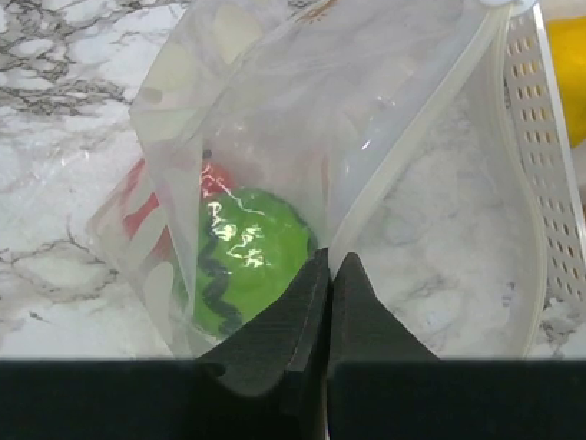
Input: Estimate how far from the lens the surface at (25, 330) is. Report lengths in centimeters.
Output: 40.0
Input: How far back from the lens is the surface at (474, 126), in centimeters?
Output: 38.2
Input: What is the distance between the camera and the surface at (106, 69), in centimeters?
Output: 37.6
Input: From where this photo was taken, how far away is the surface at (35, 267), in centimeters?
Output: 39.5
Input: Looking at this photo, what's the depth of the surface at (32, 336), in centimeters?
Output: 40.1
